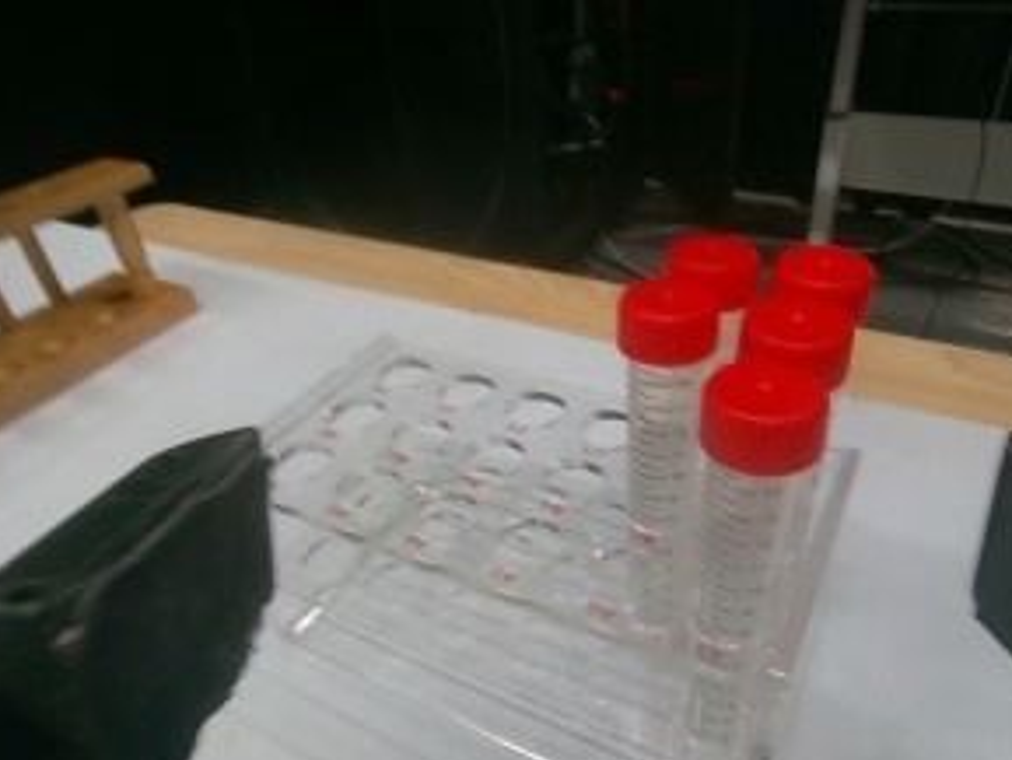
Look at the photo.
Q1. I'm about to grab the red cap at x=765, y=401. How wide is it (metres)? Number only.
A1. 0.019

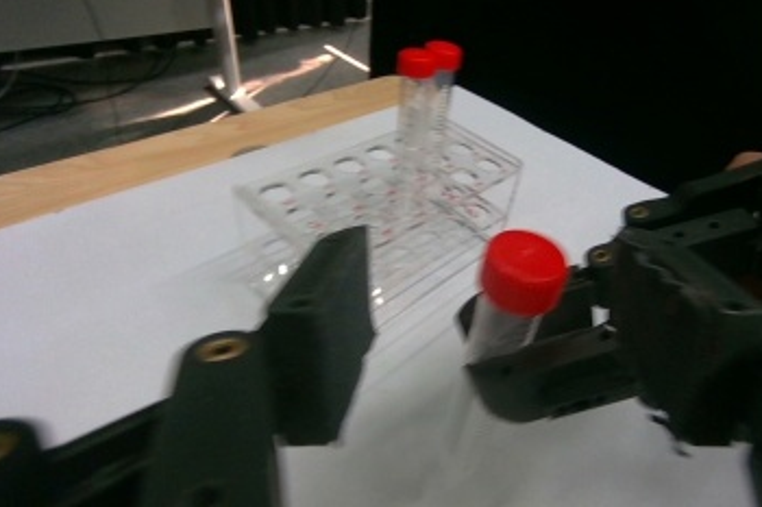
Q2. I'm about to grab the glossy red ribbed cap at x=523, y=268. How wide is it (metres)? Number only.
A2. 0.020

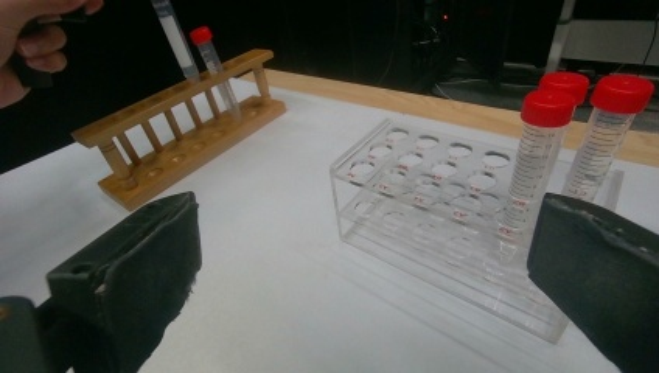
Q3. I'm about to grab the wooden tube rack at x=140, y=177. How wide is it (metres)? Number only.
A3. 0.089

